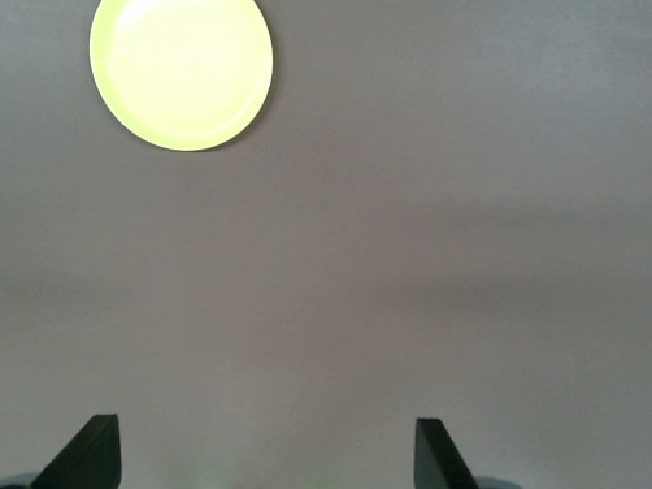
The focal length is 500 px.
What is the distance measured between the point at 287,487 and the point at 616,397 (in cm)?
46.3

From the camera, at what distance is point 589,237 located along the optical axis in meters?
0.61

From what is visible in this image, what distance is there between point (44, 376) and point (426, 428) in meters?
0.62

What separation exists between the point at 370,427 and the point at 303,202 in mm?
320

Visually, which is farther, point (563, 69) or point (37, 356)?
point (37, 356)

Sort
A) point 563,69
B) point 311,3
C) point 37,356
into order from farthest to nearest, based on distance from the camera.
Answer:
point 37,356 → point 563,69 → point 311,3

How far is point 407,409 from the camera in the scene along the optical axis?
66.8cm

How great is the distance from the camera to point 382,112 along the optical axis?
1.810 feet

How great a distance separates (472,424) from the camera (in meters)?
0.68

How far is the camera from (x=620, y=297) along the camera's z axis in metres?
0.64

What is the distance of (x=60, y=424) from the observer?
64.1 centimetres

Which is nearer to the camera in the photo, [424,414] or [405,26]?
[405,26]

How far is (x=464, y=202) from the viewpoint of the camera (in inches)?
23.16

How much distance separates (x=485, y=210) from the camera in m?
0.59

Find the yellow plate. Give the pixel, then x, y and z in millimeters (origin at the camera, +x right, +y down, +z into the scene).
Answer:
(182, 55), at (-149, -196, 515)

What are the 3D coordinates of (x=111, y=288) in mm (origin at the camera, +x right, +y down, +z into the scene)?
(-257, 52, 590)

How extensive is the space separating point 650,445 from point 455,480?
0.76 metres

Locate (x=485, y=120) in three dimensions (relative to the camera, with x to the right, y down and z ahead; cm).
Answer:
(17.5, -13.7, 56.2)
